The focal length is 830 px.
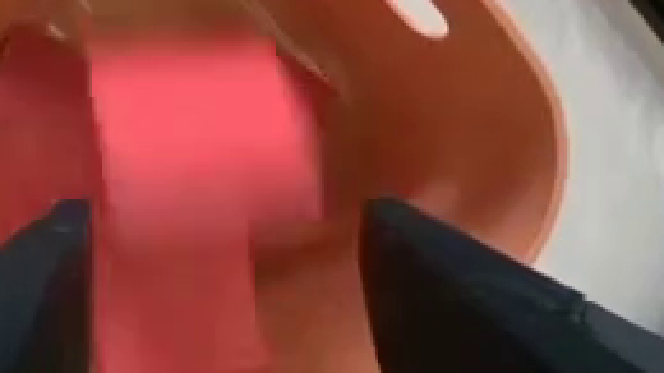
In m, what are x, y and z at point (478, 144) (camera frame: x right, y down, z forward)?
(0.028, -0.009, 0.172)

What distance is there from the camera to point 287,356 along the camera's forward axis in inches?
7.12

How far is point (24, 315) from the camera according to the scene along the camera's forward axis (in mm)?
71

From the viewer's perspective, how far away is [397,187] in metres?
0.188

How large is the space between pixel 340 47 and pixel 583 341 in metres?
0.117

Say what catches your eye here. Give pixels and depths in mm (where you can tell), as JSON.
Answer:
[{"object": "red block", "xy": [200, 146]}, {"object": "orange-red tray", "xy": [455, 83], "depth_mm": 168}]

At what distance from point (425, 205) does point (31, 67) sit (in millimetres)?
86

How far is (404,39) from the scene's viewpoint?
0.552 ft

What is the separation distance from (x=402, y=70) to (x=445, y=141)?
0.017 metres

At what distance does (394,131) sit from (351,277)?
33 mm

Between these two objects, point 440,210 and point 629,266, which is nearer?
point 440,210

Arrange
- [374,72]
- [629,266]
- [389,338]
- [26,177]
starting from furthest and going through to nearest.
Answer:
[629,266], [374,72], [26,177], [389,338]

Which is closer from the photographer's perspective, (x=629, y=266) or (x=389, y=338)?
(x=389, y=338)

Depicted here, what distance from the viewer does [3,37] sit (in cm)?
15.9

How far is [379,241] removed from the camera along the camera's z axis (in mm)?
102

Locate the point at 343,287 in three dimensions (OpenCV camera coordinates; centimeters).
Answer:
(0.2, 2.1, 18.3)

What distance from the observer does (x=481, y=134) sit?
6.72 inches

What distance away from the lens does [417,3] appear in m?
0.164
